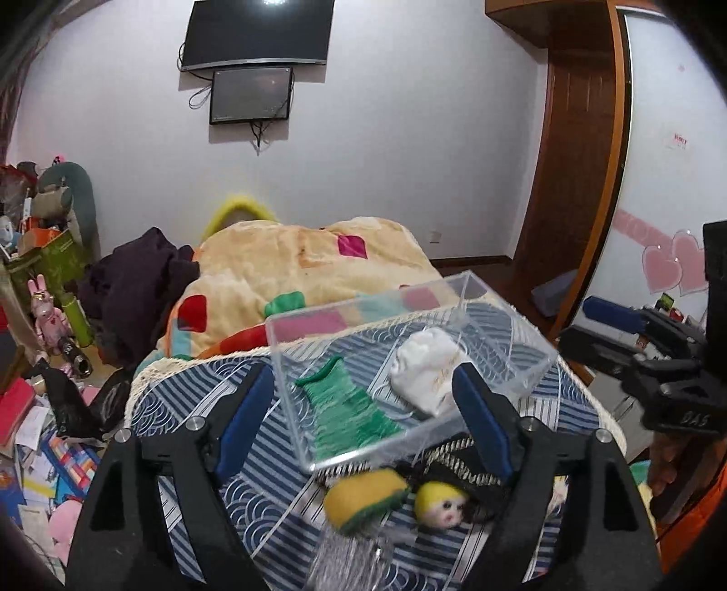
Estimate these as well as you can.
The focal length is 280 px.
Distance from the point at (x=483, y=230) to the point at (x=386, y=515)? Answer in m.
distance from the point at (x=386, y=515) to the point at (x=483, y=230) is roughly 2.210 m

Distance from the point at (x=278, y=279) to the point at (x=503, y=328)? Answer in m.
distance from the point at (x=503, y=328) to the point at (x=278, y=279) is roughly 0.512 m

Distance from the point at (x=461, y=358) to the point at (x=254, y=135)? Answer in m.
distance from the point at (x=254, y=135) to the point at (x=461, y=358) is roughly 1.398 m

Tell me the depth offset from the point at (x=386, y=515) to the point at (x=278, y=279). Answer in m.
Seen from the camera, the point at (x=278, y=279) lies further off than the point at (x=386, y=515) by about 0.472 m.

